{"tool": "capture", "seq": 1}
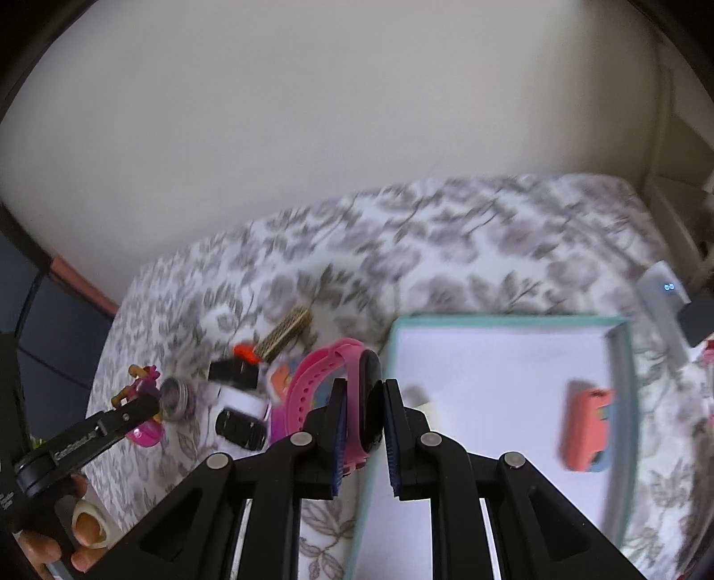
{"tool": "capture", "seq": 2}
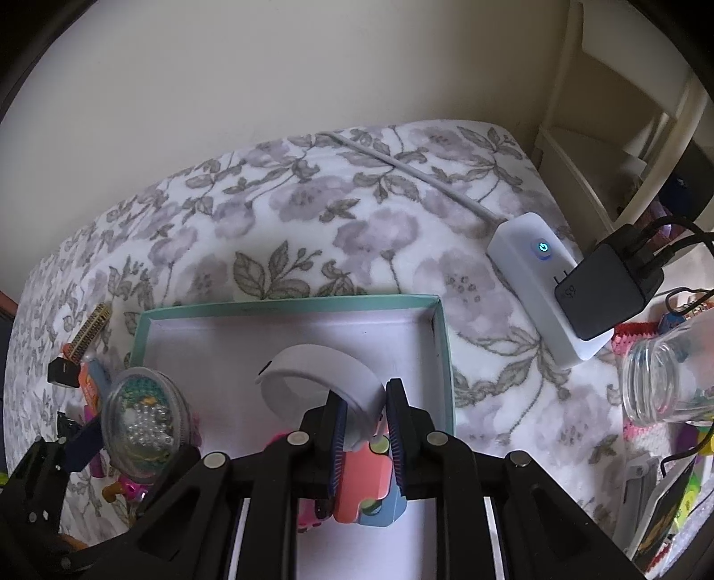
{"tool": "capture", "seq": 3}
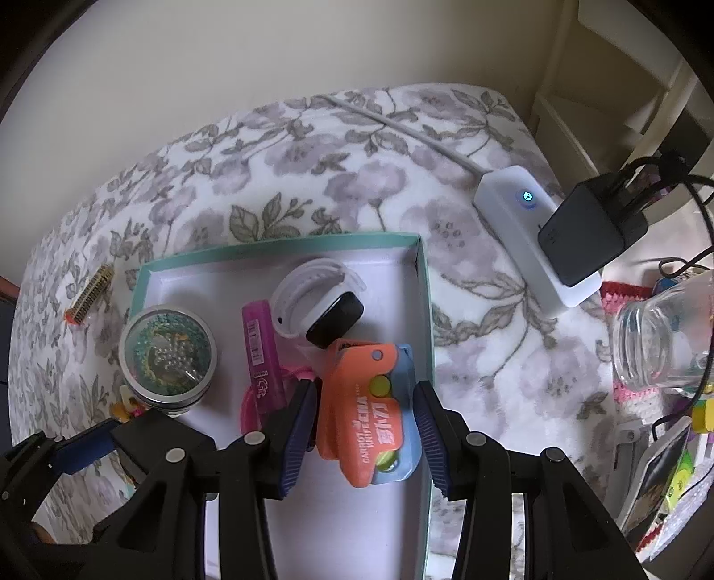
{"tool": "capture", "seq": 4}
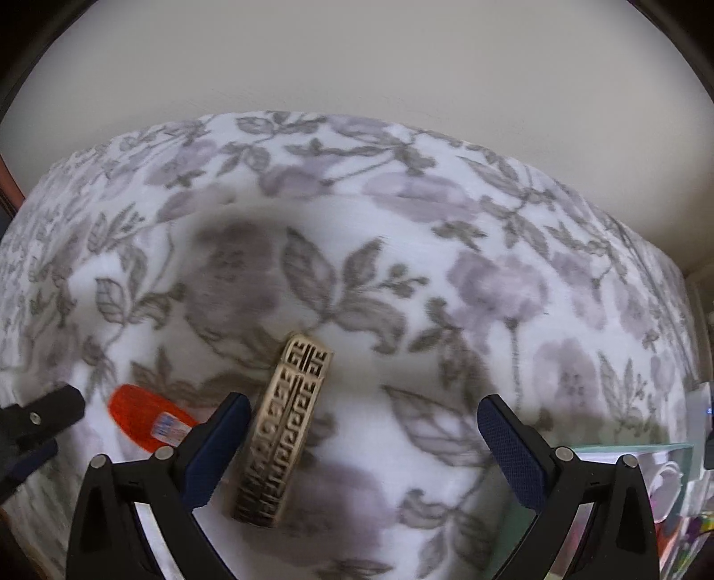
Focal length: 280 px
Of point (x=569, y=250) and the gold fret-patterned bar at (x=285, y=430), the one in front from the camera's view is the gold fret-patterned bar at (x=285, y=430).
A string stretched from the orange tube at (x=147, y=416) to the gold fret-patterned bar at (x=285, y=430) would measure 2.5 inches.
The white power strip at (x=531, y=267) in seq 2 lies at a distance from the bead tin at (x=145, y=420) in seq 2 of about 10.4 inches.
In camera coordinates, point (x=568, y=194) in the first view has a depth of 11.0 inches.
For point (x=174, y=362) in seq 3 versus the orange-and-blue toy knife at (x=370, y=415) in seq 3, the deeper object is point (x=174, y=362) in seq 3.
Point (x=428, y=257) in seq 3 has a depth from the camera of 7.4 inches.
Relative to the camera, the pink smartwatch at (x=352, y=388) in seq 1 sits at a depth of 4.2 inches.
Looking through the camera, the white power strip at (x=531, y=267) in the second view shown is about 6.4 inches away.
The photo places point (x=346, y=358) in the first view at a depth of 4.6 inches.
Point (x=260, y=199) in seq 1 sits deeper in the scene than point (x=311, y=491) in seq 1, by 16.0 inches.
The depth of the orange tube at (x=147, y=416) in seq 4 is 3.4 inches.
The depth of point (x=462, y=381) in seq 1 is 9.0 inches.
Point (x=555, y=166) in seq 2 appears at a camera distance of 10.6 inches.
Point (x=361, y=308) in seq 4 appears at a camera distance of 5.3 inches.
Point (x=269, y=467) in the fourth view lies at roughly 3.7 inches from the camera.
